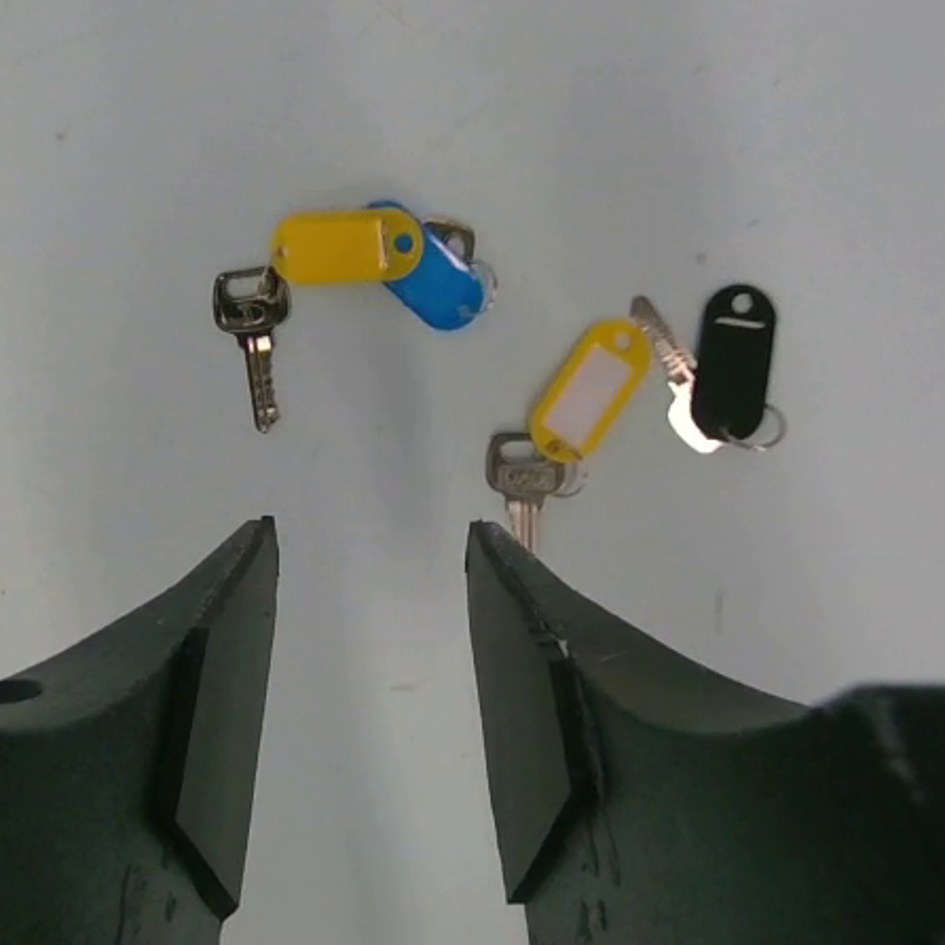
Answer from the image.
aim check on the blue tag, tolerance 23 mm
No.
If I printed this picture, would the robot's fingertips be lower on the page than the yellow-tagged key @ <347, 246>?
Yes.
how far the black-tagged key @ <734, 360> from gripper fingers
169 mm.
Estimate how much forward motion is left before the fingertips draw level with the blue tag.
124 mm.
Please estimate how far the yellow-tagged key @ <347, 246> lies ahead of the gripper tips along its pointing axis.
128 mm.
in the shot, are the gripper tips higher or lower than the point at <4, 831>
Higher.
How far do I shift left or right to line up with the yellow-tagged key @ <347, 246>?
Left 8 mm.
